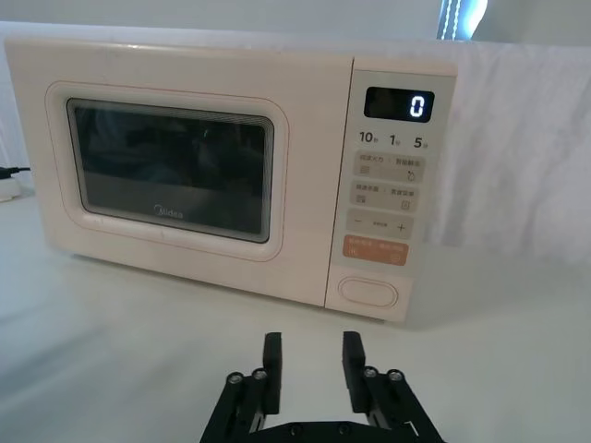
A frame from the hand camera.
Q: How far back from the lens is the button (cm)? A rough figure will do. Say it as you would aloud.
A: Thirty-six centimetres
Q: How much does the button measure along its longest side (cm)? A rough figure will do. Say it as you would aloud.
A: Six centimetres
